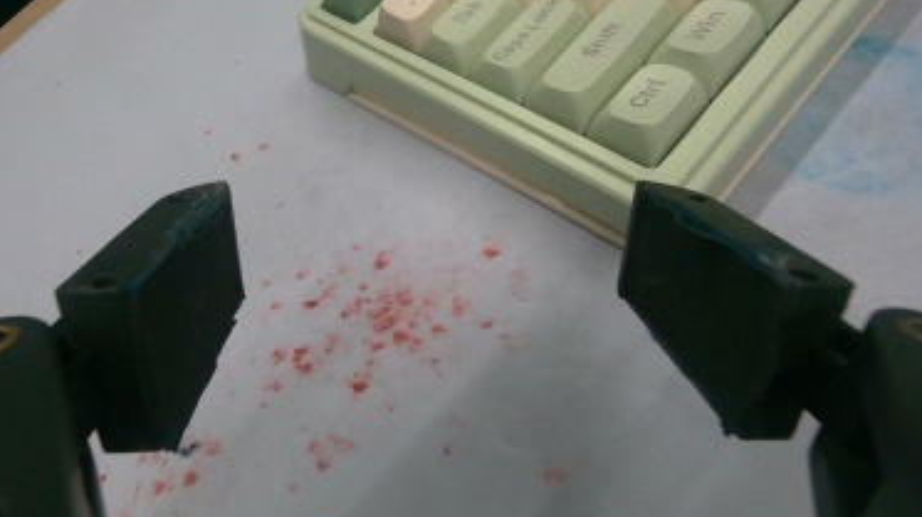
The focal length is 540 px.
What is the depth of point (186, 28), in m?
0.264
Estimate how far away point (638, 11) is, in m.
0.133
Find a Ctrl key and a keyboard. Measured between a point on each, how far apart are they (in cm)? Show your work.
Ctrl key: at (658, 102), depth: about 11.9 cm
Keyboard: at (601, 70), depth: about 12.7 cm
Offset across the image: about 1.4 cm
Depth offset = 12.7 - 11.9 = 0.8 cm
Straight-line distance = sqrt(offset across the image^2 + depth offset^2) = sqrt(1.4^2 + 0.8^2) = 1.6 cm
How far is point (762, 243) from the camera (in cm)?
7.6
